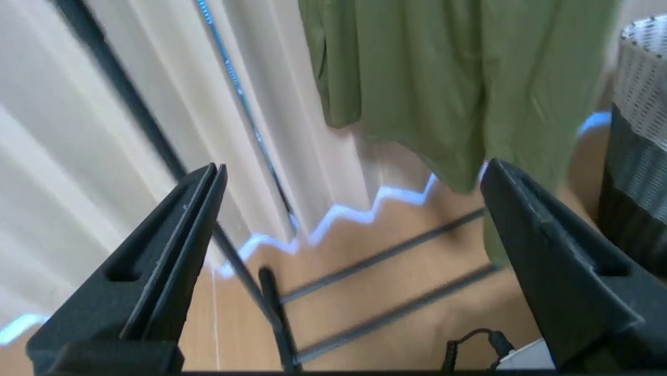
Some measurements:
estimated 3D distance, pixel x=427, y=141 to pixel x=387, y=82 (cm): 11.7
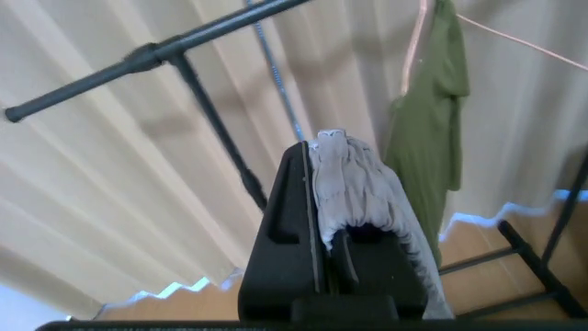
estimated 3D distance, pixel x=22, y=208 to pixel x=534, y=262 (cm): 175.1
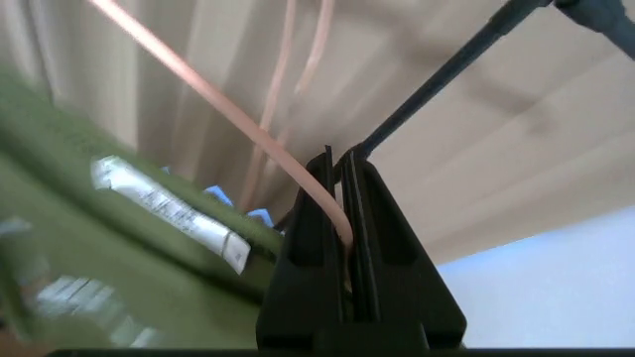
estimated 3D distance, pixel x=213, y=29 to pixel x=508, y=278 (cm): 108.7
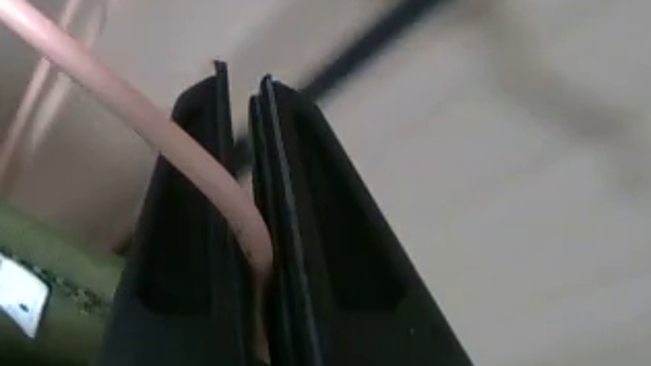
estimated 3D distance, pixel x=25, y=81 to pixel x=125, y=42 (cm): 17.4
